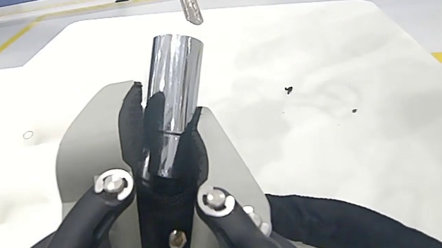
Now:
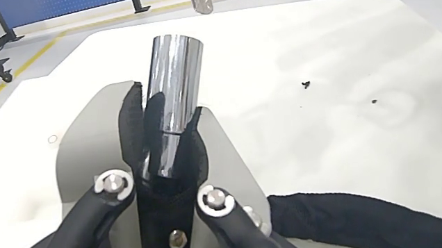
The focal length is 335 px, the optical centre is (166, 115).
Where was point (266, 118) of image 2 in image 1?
[249, 122]
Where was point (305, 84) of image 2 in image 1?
[288, 89]
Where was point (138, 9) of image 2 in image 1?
out of view
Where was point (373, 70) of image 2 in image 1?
[354, 79]
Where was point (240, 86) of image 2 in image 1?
[224, 87]
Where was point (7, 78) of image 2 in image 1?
out of view
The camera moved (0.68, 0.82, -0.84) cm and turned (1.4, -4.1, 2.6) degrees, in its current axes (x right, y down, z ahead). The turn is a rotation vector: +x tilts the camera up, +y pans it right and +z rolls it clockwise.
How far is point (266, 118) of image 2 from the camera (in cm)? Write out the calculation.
Match in image 1: (249, 122)
Lens distortion: small
Without the rotation = (249, 122) rotated by (-1.4, 4.1, -2.6) degrees = (275, 126)
Shift in x = 275 − 266 = 9 px, too small to triangulate
Depth by eye ≈ 34.9 cm
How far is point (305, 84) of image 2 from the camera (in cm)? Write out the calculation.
Match in image 1: (288, 89)
Lens distortion: small
Without the rotation = (288, 89) rotated by (-1.4, 4.1, -2.6) degrees = (314, 90)
Shift in x = 314 − 305 = 9 px, too small to triangulate
Depth by eye ≈ 38.6 cm
